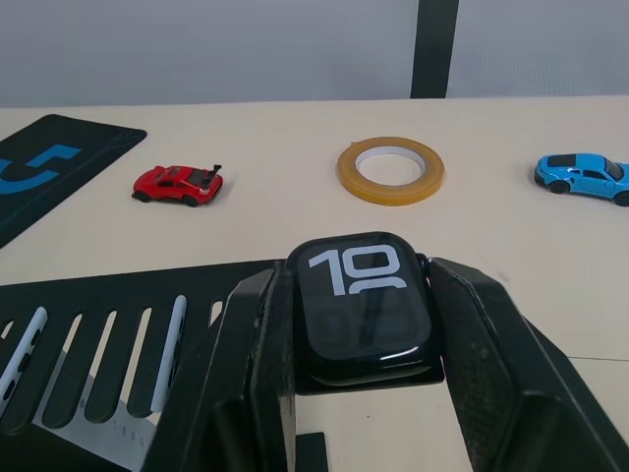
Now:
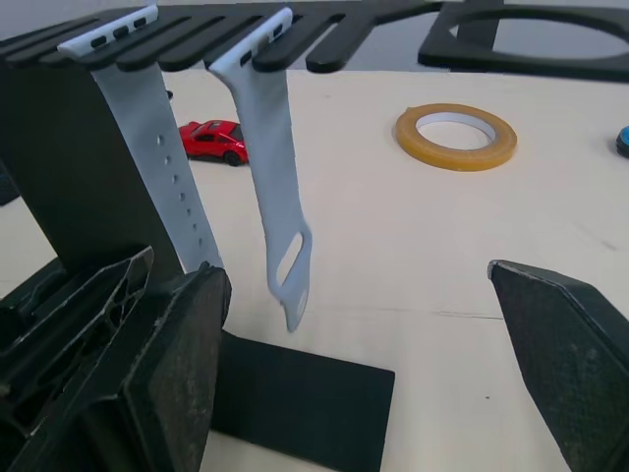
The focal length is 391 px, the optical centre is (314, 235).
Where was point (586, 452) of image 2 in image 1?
on the gripper
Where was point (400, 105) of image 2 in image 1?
[347, 138]
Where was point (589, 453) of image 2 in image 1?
on the gripper
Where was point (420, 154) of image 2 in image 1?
[355, 191]
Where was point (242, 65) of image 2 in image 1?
moved
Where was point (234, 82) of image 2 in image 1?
moved
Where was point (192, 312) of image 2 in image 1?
on the gripper
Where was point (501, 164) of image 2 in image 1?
[427, 198]
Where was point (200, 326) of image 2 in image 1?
on the gripper
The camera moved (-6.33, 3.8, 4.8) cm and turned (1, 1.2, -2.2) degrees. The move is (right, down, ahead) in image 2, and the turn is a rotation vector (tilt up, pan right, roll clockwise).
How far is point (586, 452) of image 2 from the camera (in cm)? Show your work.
Match in image 1: it moves with the camera, so can't triangulate
Depth ≈ 6.6 cm
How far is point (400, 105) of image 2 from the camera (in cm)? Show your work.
Match in image 1: (347, 138)
Lens distortion: small
With the camera's turn undone = (347, 138) rotated by (-1, -1.2, 2.2) degrees = (342, 147)
Parallax in x = 342 − 400 = -58 px
Pixels from centre = 342 − 314 = 28 px
Depth = (focal length × move right − pixels from centre × move ahead) ÷ parallax = (391 × (-6.33) − 28 × 4.8) ÷ (-58) = (-2475.03 − 134.4) ÷ (-58) = -2609.43 ÷ (-58) = 45.0 cm
